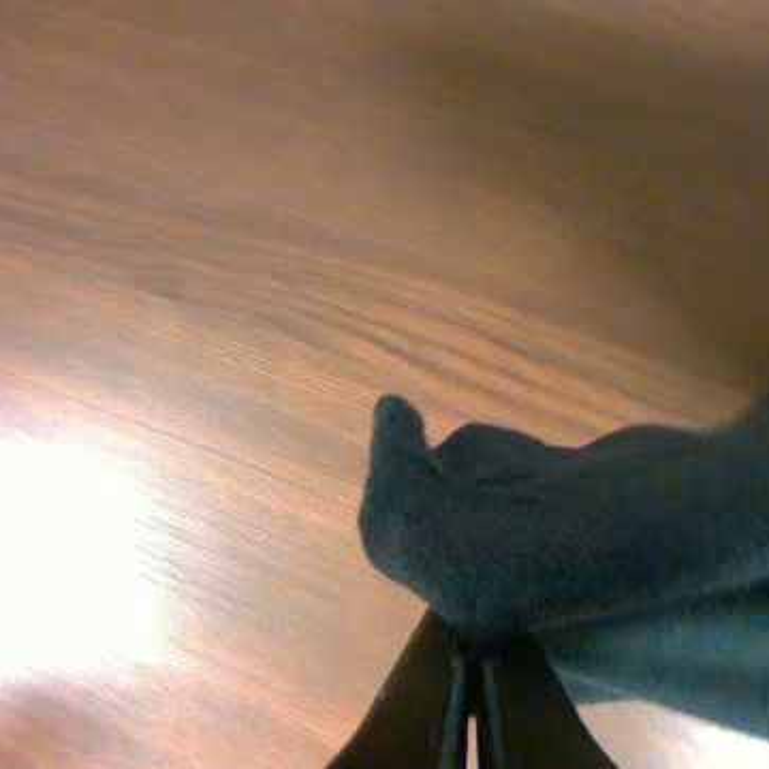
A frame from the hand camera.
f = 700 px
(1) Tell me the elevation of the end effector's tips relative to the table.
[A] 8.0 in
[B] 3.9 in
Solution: [A] 8.0 in
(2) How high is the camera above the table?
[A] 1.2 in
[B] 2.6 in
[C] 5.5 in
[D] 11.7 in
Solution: [D] 11.7 in
